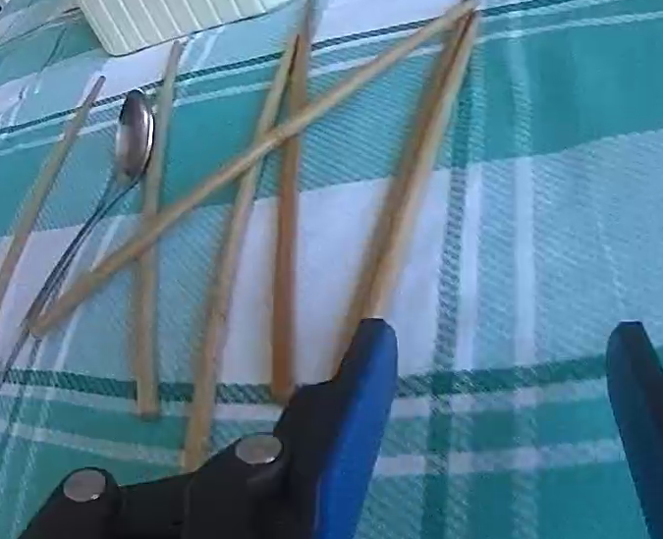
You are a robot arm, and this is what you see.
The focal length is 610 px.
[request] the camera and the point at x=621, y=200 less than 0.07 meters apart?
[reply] no
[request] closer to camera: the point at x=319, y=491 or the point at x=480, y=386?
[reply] point at x=319, y=491
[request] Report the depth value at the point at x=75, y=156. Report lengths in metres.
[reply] 0.312
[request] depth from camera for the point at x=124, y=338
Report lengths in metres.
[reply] 0.214
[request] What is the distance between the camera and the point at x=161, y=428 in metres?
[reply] 0.184
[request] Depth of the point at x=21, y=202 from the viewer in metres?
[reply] 0.309
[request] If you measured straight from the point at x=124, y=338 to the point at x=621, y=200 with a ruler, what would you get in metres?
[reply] 0.176
